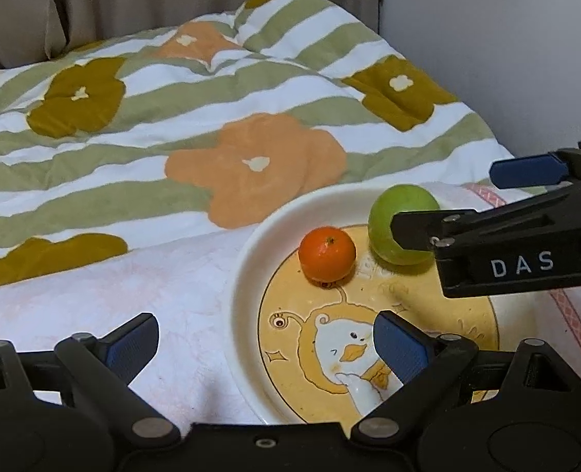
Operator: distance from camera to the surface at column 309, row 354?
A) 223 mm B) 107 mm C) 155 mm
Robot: A)
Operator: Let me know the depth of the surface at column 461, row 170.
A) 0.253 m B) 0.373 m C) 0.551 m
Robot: C)
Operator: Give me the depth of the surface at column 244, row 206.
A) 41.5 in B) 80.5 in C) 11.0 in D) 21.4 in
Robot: D)
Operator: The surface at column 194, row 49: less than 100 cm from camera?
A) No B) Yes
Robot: B)
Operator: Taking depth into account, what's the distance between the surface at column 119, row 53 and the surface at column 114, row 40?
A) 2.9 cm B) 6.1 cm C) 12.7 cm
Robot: C)
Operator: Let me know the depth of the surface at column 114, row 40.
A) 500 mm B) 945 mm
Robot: B)
